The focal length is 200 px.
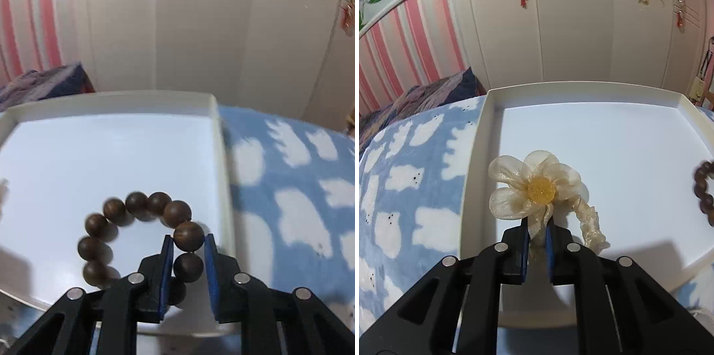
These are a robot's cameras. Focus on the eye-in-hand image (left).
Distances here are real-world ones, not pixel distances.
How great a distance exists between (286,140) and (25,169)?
33.1 cm

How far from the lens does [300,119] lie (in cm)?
94.3

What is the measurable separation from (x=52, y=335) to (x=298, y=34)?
1072 mm

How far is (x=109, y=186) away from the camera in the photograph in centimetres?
18.4

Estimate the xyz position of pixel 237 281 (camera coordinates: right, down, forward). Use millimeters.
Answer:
(23, 40, 69)

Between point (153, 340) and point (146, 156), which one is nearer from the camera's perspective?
point (153, 340)

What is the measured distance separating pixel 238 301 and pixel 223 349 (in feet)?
0.266

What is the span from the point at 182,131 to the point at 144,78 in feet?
2.730

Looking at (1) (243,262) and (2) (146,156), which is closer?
(1) (243,262)

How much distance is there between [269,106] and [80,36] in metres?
1.028

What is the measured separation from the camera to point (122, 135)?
230 millimetres

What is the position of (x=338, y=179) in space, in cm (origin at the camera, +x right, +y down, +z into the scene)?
(19.9, 0.0, 19.3)

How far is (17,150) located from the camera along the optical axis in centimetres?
21.8

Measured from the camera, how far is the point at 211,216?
0.167 meters

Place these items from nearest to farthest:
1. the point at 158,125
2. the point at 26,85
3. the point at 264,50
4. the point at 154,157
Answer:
1. the point at 154,157
2. the point at 158,125
3. the point at 264,50
4. the point at 26,85

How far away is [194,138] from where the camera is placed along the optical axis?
227mm

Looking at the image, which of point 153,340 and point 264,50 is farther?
point 264,50

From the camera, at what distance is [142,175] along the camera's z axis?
0.193 m

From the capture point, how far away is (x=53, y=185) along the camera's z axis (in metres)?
0.183

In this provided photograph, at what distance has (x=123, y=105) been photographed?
0.807 ft

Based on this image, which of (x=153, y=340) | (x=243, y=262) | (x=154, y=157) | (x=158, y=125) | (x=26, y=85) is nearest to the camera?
(x=153, y=340)

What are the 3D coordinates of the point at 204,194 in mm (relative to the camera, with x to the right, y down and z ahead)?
(24, 15, 181)

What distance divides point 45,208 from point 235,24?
92.8 cm
